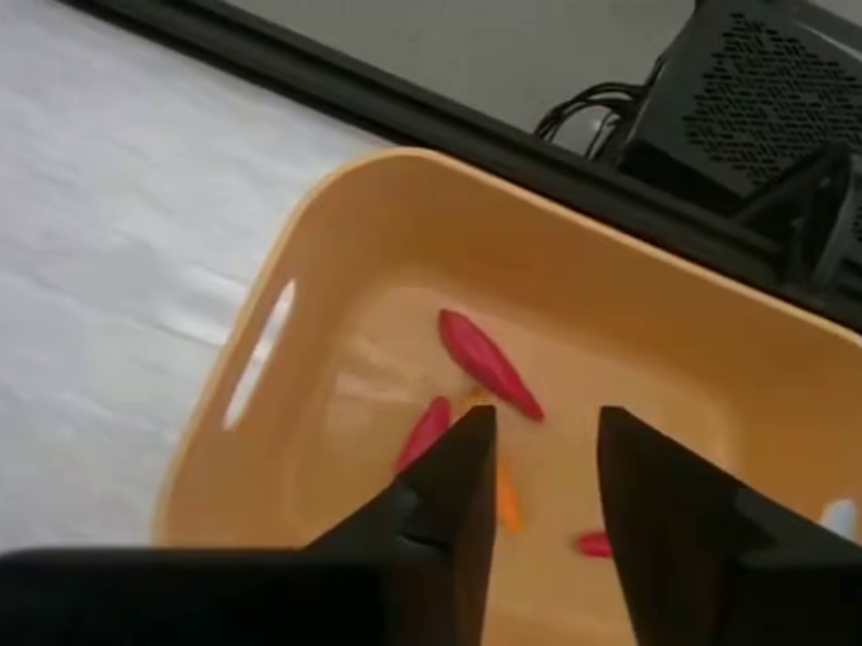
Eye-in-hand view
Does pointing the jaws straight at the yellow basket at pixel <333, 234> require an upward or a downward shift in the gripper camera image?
Up.
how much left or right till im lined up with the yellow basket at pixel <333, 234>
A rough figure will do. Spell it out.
Left: six centimetres.
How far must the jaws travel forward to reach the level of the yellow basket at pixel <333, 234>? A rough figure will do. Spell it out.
Eight centimetres.
